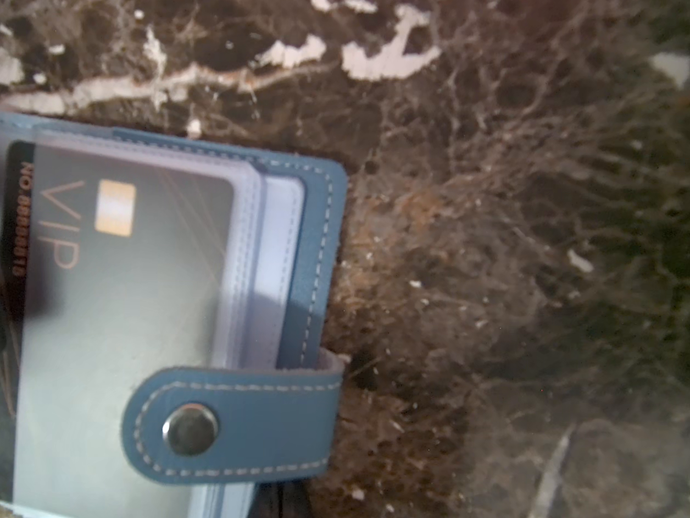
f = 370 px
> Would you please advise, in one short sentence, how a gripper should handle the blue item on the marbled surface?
Grip it gently by its outer cover, so the clear sleeves don't get bent or creased.
> How far into the scene is the VIP card at (124, 318), counting from the camera?
7.8 cm
> At what distance from the camera does the spot at pixel (568, 228) appear?
9.3 cm
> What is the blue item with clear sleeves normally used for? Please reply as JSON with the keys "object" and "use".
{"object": "blue card holder", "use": "storing and carrying cards"}
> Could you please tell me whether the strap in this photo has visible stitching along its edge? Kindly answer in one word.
Yes
> Distance of the spot at pixel (496, 452) from the lens?
9.4 cm
> So how far away from us is the spot at pixel (511, 165) in this picture?
9.2 cm
